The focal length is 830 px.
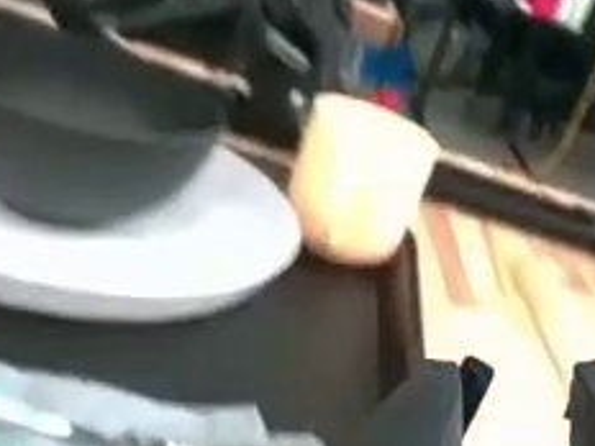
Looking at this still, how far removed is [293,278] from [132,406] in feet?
0.573

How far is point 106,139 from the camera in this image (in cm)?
42.3

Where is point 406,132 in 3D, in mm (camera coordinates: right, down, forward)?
(72, -59, 545)

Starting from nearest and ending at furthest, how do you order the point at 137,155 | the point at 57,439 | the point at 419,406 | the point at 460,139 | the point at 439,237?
the point at 419,406 → the point at 57,439 → the point at 137,155 → the point at 439,237 → the point at 460,139

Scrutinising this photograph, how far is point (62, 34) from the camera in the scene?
0.532 meters

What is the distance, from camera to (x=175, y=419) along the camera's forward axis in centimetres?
35.3

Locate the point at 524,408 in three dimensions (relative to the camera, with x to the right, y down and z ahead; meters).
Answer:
(0.128, 0.105, 0.453)

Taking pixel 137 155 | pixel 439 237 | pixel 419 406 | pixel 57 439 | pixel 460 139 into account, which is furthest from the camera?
pixel 460 139

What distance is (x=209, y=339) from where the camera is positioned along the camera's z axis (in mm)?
423

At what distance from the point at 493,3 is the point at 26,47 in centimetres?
386.3

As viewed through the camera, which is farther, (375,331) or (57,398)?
(375,331)

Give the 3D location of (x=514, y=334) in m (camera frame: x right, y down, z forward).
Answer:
(0.144, 0.074, 0.538)

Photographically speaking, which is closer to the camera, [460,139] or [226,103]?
[226,103]

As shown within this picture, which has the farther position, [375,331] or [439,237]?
[439,237]

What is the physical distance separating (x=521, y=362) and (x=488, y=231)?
21.9 centimetres

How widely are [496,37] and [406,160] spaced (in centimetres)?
381.1

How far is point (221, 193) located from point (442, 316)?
161 millimetres

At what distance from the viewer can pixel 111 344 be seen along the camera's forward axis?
0.397 metres

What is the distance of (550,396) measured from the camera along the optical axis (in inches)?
18.69

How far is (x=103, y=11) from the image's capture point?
552mm

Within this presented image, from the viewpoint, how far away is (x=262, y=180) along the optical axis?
22.09 inches

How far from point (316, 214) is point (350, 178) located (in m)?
0.031

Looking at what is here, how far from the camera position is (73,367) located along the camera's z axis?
37.4cm
